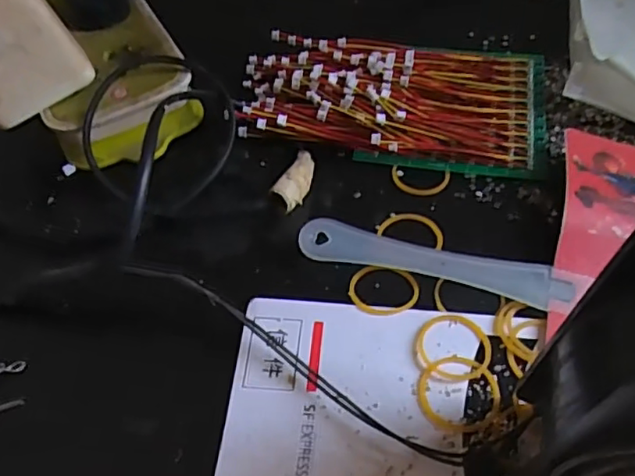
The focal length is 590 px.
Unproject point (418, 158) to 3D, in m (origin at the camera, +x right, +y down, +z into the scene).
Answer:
(0.052, -0.041, 0.305)

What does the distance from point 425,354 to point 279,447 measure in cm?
6.7

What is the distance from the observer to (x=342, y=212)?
11.39 inches

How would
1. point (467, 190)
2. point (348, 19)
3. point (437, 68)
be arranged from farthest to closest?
point (348, 19) > point (437, 68) > point (467, 190)

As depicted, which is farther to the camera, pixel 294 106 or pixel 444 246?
pixel 294 106

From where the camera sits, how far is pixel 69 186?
0.304 m

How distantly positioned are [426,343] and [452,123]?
0.424 ft

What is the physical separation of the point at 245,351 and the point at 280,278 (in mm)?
40

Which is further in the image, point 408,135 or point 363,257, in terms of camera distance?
point 408,135

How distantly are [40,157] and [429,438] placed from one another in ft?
0.764

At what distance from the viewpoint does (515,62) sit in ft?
1.116

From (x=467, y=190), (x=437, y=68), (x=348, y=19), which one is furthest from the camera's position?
(x=348, y=19)

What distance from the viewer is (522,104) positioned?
32.2 centimetres

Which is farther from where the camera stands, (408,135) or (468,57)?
(468,57)

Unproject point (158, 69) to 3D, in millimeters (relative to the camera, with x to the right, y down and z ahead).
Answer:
(-81, -87, 308)

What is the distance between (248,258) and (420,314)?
83mm

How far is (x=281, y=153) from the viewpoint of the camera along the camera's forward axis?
31.6 centimetres

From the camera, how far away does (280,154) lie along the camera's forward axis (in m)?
0.316

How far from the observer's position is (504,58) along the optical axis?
34.2cm

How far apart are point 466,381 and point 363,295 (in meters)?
0.058

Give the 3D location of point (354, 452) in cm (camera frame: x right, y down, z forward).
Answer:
(1.4, 7.9, 21.8)

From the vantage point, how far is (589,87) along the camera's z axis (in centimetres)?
30.7

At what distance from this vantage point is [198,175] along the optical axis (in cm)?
30.5
